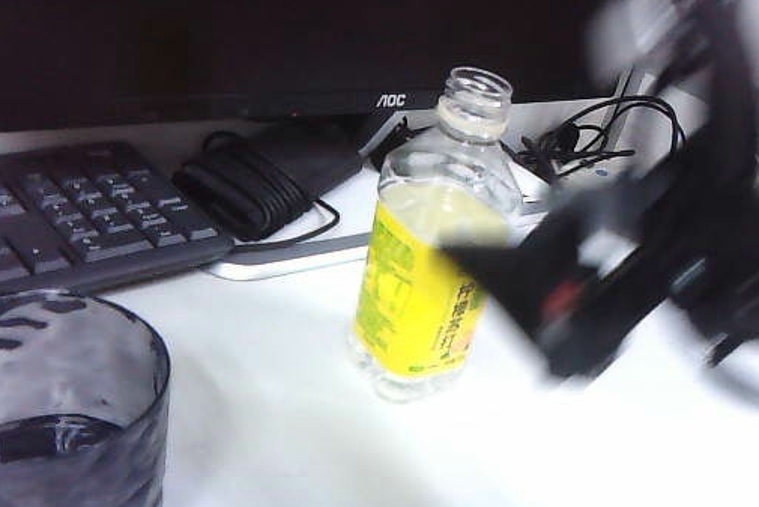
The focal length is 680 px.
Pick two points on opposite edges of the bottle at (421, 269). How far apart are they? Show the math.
Physical size ~ 17.2 cm
Opposite edges: (378, 393), (491, 73)
Size in pixels = sqrt((491 - 378)**2 + (393 - 73)**2) = 339 px
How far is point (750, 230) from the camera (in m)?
0.22
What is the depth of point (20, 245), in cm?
34.3
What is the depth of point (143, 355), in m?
0.22
